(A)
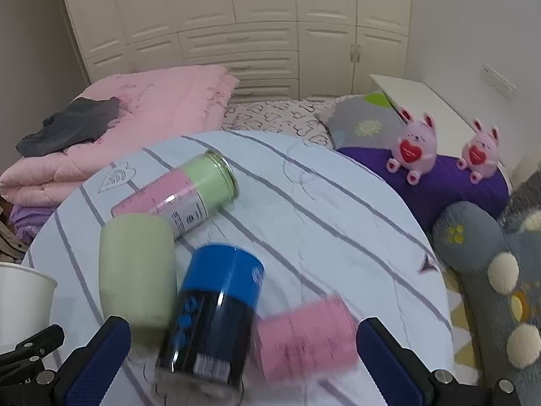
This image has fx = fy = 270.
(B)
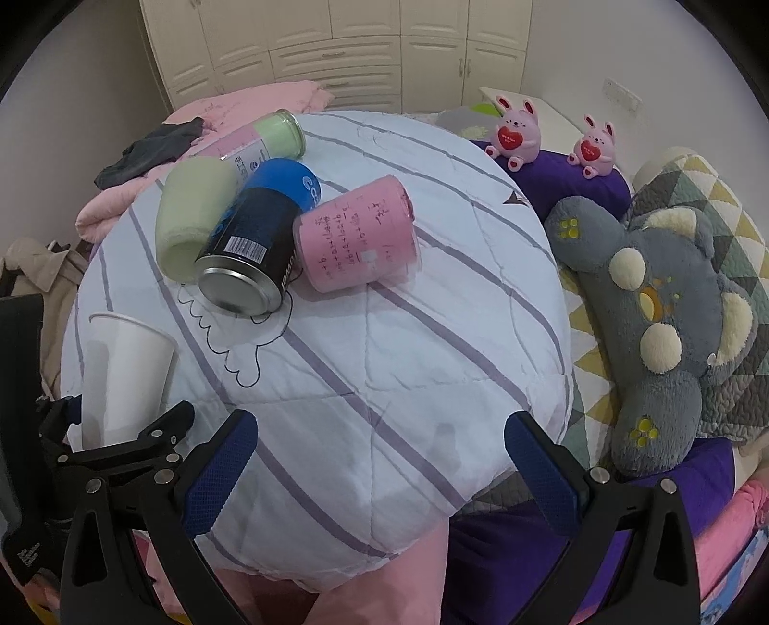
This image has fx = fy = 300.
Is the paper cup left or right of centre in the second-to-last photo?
left
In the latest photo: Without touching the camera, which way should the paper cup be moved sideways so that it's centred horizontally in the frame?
right
